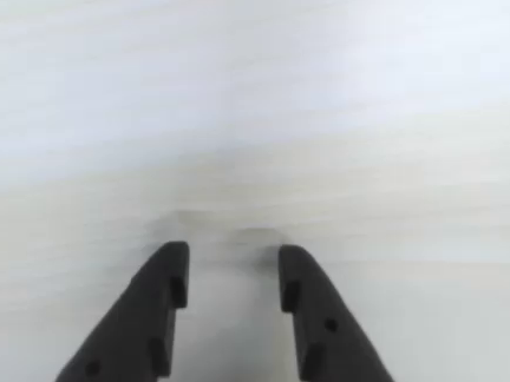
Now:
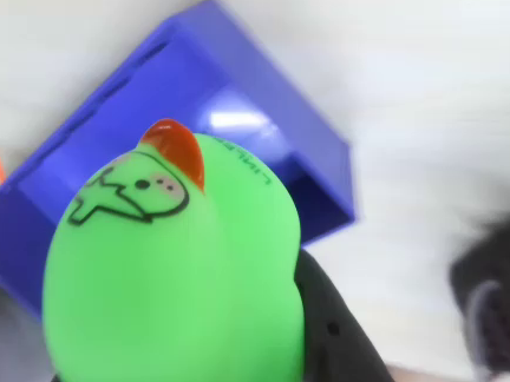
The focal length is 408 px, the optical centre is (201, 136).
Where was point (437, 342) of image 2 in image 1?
out of view
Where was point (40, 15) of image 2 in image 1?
out of view
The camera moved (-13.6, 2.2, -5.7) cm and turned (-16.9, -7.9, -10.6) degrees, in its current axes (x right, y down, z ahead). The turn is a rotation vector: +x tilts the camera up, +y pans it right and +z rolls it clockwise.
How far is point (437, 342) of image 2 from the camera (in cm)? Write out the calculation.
In image 1: out of view, so can't triangulate
Estimated depth ~ 22.7 cm
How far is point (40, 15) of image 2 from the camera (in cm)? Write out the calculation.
In image 1: out of view, so can't triangulate
Estimated depth ~ 25.3 cm
